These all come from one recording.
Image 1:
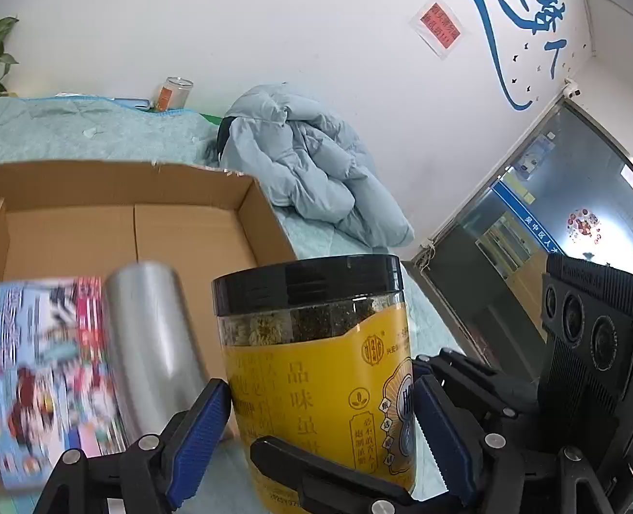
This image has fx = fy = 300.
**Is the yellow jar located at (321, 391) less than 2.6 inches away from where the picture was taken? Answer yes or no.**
No

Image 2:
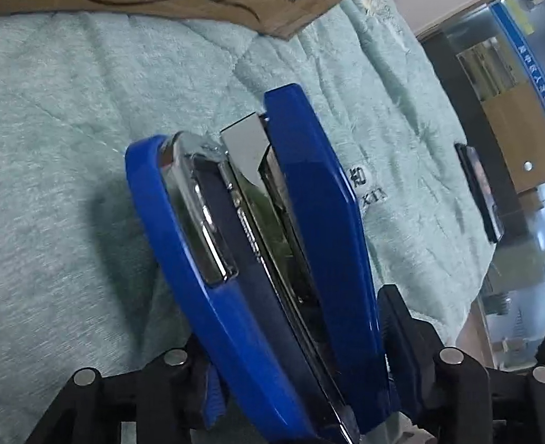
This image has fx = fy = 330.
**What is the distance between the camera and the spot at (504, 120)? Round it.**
About 72 inches

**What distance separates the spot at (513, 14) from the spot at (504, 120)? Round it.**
About 33 inches

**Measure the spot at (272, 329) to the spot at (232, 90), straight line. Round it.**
About 5 inches

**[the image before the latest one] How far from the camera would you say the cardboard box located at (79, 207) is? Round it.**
About 13 inches

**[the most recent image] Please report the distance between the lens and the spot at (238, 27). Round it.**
About 7 inches

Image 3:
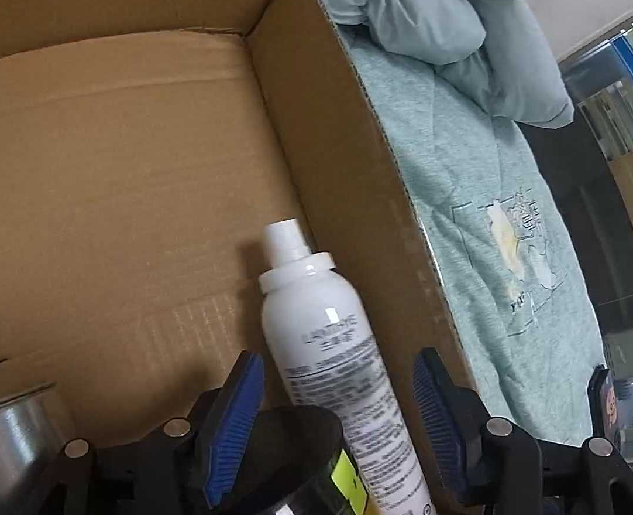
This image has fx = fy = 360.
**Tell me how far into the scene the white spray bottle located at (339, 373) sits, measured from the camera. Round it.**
About 5 inches

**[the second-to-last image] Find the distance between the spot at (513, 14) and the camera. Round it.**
About 59 inches

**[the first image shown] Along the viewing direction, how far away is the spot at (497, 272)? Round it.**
About 86 inches

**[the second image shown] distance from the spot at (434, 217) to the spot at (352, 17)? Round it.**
About 9 inches

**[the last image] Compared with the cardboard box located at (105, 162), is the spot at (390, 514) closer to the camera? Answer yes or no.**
Yes

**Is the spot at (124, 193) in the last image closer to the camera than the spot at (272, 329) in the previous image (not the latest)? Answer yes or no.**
No

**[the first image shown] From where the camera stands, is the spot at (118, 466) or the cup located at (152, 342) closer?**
The spot at (118, 466)

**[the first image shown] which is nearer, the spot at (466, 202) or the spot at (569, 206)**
The spot at (569, 206)

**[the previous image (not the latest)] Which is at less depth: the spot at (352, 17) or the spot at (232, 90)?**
The spot at (232, 90)

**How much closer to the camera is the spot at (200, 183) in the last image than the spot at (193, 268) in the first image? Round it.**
7 inches

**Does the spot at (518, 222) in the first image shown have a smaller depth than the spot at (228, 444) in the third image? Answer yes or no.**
No

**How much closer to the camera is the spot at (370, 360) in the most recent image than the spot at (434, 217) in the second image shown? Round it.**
5 inches

